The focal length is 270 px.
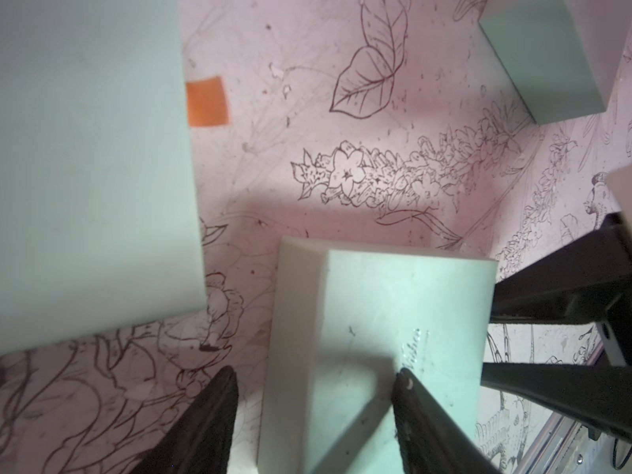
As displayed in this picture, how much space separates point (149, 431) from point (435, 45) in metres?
0.201

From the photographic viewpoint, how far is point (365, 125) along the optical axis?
0.120 meters

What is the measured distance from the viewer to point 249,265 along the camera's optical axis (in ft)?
0.333

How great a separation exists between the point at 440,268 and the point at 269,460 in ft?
0.310

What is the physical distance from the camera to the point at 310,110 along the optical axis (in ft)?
0.350

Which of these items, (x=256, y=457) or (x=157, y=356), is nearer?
(x=157, y=356)

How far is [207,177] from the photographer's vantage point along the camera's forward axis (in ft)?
0.299

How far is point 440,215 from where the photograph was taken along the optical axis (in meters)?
0.152

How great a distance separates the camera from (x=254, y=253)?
102 mm

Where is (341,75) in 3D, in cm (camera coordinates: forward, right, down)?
(11.2, 1.1, -6.4)

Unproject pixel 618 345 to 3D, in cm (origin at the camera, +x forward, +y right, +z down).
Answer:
(12.9, 14.7, 4.9)

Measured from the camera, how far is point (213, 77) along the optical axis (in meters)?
0.088

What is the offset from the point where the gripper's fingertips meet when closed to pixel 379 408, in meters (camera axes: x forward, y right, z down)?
(-0.001, 0.022, 0.008)

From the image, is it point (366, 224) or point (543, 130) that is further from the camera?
point (543, 130)

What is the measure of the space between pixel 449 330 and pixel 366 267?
54 millimetres

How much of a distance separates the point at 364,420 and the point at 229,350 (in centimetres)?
5.4

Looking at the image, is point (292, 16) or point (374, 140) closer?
point (292, 16)

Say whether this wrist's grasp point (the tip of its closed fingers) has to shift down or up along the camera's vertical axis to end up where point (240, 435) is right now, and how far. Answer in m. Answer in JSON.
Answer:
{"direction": "down", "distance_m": 0.026}

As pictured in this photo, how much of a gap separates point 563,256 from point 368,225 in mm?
88

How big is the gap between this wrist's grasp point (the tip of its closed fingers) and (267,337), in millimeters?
26

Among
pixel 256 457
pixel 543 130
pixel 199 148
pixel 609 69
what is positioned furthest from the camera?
pixel 543 130

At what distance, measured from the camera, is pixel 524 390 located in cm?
11.7

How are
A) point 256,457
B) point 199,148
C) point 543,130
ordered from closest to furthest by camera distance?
point 199,148, point 256,457, point 543,130

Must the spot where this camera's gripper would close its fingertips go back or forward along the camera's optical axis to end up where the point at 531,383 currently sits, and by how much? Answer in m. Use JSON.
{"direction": "forward", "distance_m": 0.019}

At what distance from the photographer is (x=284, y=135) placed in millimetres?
103

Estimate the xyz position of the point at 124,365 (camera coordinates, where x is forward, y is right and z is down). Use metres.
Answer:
(0.085, -0.061, 0.038)

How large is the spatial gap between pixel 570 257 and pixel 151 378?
17.3cm
